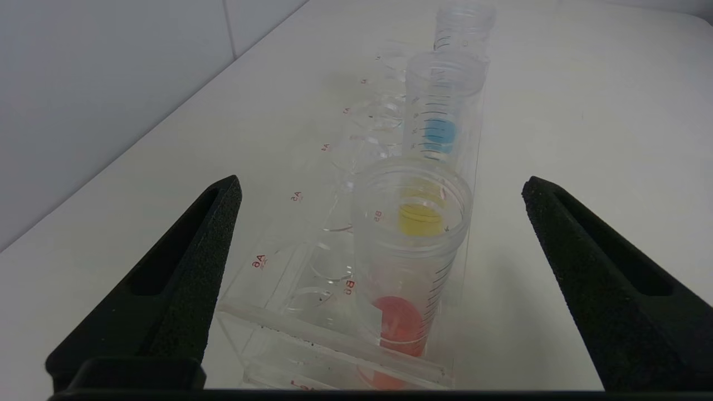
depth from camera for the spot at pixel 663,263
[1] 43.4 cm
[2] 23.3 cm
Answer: [2]
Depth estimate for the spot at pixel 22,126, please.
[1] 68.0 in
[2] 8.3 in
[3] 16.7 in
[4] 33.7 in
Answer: [2]
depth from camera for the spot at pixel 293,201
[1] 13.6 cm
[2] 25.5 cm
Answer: [2]
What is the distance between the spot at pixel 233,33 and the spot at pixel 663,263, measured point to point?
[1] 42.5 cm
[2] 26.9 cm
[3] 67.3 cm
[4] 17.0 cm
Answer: [1]
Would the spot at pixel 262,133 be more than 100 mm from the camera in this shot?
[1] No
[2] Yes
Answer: [2]
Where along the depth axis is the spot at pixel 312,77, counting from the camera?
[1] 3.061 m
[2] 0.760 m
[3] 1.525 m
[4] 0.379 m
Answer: [4]
